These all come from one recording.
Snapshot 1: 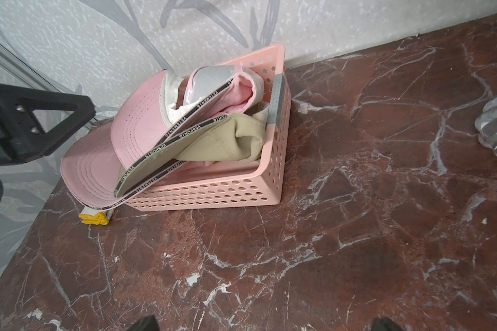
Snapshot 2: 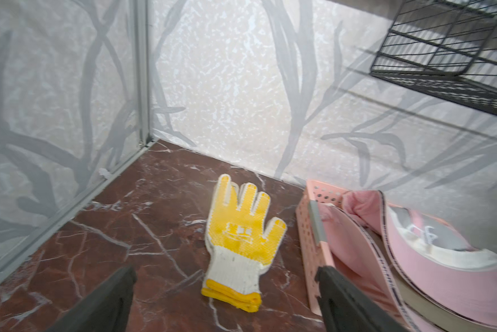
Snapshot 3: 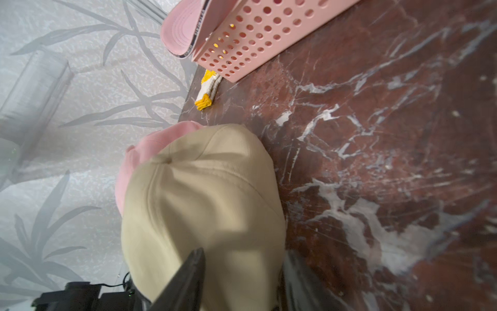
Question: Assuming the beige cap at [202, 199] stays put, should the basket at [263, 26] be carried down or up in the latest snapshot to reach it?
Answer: down

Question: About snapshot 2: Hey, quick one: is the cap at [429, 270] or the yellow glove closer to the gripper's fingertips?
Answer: the yellow glove

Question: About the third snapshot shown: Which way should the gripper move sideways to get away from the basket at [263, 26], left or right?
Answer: left

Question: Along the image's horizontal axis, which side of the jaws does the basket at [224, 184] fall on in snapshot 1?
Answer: left

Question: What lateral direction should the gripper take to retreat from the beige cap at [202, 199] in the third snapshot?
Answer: right

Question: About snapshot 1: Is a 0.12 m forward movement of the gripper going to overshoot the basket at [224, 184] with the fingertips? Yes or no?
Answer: no

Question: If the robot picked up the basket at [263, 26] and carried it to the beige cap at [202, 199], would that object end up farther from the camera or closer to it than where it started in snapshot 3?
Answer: closer

